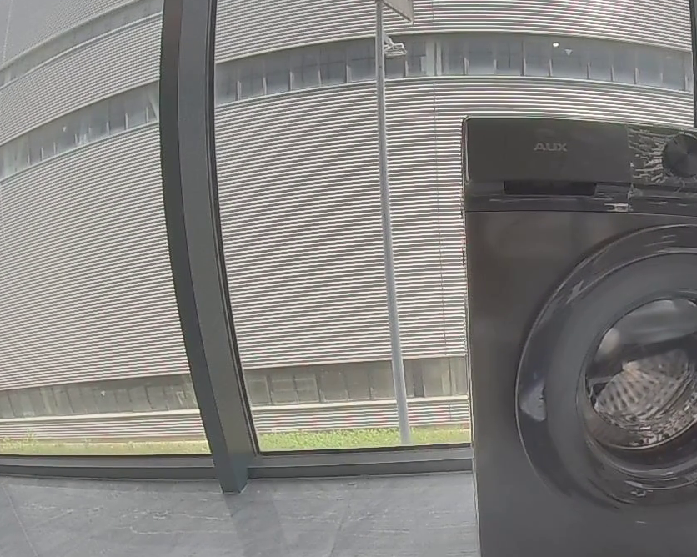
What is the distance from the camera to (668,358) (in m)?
0.512

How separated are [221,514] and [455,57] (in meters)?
1.412

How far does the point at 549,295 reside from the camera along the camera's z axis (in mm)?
522

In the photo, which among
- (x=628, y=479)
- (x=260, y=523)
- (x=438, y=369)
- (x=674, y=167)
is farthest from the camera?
(x=438, y=369)

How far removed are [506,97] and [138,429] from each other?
158.6cm

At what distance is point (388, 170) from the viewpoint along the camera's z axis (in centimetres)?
121.9

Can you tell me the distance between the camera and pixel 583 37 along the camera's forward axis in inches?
41.39

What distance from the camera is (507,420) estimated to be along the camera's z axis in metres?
0.546

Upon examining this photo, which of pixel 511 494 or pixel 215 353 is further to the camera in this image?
pixel 215 353

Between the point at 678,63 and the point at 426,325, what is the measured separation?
107.7cm

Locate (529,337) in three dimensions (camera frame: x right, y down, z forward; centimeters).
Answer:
(23.2, 7.2, 53.0)

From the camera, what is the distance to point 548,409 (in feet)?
1.743

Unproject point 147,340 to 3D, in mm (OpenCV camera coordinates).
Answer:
(-674, 178, 1462)

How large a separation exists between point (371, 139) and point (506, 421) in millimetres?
908

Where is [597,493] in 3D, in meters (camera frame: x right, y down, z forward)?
(0.365, 0.320, 0.523)

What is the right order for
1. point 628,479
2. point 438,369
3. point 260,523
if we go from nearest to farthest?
point 628,479
point 260,523
point 438,369

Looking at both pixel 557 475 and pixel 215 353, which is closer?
pixel 557 475

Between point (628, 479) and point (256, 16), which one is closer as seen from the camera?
point (628, 479)

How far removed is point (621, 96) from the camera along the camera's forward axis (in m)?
1.037

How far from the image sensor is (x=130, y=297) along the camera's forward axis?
146.4cm

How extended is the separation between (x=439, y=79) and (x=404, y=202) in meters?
0.349

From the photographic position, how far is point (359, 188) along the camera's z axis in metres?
1.249

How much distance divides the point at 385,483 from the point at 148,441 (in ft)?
2.931
